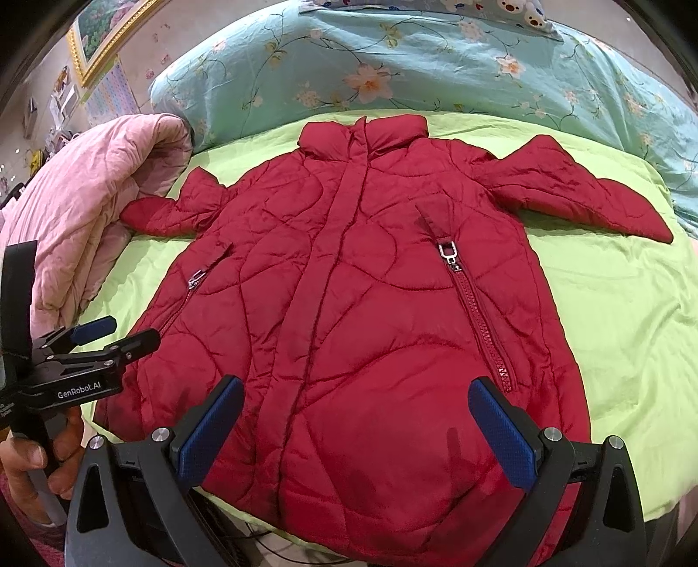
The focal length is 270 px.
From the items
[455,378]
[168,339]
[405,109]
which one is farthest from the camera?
[405,109]

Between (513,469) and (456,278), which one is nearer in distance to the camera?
(513,469)

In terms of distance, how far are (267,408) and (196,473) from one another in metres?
0.151

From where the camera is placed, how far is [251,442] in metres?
0.192

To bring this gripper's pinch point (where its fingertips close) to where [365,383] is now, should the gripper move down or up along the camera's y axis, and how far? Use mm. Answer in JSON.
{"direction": "down", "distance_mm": 23}

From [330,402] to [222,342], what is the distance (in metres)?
0.142

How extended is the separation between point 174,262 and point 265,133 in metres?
0.445

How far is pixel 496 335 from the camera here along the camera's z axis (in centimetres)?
18.5

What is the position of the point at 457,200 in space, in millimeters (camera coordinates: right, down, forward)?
(130, -122, 302)

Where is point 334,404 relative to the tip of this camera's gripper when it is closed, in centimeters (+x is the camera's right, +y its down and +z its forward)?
(-1.5, 4.0, 5.3)

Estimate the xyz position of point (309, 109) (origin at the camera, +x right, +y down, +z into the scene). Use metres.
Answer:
(-0.105, -0.457, 0.528)

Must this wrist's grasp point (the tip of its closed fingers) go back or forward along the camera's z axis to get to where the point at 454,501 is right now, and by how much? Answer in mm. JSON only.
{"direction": "back", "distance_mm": 19}

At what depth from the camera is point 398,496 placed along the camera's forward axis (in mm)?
121

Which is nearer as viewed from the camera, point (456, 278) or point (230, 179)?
point (456, 278)

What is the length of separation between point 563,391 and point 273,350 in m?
0.240

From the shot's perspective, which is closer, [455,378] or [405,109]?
[455,378]

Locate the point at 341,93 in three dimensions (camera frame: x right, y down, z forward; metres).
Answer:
(-0.027, -0.469, 0.483)

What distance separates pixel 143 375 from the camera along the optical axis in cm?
23.0

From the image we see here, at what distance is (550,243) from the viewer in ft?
0.868

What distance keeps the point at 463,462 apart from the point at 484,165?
0.356 m

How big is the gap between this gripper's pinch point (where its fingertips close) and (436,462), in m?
0.072

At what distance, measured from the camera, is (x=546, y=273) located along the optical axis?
9.48 inches

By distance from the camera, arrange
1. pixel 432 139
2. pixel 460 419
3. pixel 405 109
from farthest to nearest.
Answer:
pixel 405 109, pixel 432 139, pixel 460 419

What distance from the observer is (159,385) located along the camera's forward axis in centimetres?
21.9

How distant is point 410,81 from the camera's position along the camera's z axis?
42.4 cm

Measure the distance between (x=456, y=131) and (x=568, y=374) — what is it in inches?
20.92

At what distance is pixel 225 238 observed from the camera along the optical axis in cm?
34.6
